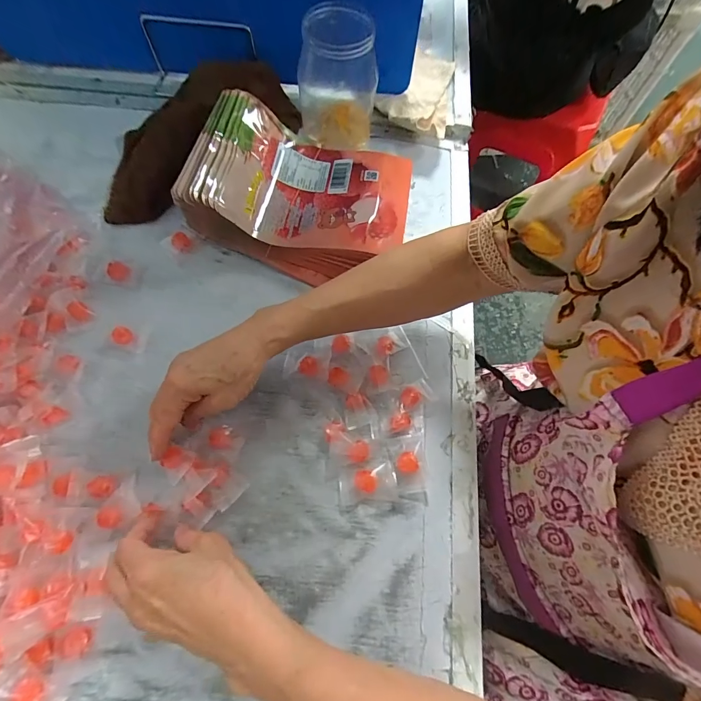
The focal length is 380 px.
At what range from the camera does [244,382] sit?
1.079 ft

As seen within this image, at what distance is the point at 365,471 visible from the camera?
36.2 centimetres

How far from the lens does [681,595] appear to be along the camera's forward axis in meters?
0.199

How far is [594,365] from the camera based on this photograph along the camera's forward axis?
0.270m

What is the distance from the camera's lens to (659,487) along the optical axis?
0.728ft

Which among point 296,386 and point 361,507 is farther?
point 296,386

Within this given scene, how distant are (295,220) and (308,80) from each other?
210 millimetres

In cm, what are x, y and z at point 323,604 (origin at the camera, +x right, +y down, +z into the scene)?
(-2.4, 21.8, 32.5)

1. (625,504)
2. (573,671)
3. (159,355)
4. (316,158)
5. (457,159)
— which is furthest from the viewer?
(457,159)

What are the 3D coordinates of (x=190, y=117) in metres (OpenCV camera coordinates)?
(-0.197, -0.288, 0.466)

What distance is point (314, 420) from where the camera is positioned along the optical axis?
38.8cm

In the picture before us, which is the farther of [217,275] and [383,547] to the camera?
[217,275]

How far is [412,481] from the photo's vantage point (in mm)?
358

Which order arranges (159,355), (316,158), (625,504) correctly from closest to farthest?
(625,504) → (159,355) → (316,158)

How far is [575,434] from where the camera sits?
275 mm

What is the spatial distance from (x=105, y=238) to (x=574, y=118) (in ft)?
3.056

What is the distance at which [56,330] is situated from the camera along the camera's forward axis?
413 millimetres

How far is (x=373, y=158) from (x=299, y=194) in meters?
0.106

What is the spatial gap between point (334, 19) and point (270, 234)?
261mm

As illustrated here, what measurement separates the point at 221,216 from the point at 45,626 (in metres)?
0.382

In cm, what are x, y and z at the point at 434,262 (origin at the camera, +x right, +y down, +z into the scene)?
(7.3, -7.7, 32.8)

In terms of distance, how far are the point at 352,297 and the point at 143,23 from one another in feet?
1.680

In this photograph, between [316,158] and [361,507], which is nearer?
[361,507]
